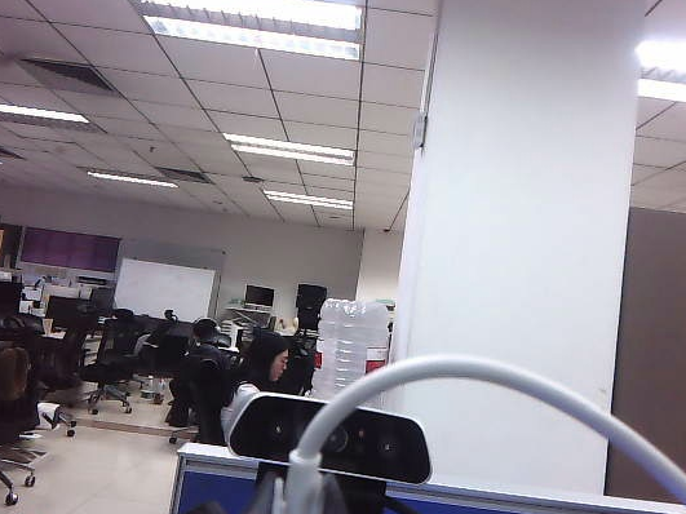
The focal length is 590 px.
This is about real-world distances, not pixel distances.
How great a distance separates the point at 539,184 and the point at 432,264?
40.2 centimetres

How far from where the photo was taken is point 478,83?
1.825 metres

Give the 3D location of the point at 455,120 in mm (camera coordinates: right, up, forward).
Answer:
(349, 424, 1819)

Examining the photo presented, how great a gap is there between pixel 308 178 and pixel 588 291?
334.4 cm

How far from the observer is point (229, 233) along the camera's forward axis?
190.65 inches

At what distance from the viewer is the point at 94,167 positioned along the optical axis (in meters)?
4.999

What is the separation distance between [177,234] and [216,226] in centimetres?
32.5

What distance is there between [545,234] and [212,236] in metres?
3.547

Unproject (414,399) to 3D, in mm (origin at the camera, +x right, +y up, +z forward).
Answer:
(197, -396, 1629)

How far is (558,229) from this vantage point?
5.648 ft

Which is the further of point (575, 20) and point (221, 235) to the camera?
point (221, 235)

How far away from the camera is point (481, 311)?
66.85 inches

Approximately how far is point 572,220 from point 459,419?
2.195ft

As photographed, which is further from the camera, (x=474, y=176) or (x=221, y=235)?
(x=221, y=235)

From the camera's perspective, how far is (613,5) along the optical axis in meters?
1.822

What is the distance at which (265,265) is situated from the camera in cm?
474.3

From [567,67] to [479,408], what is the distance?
3.497 feet

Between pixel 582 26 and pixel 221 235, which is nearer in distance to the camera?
pixel 582 26

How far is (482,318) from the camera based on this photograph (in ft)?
5.558

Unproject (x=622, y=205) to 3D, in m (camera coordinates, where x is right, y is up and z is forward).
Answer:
(0.820, 0.150, 1.720)

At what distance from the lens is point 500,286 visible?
170.6 cm
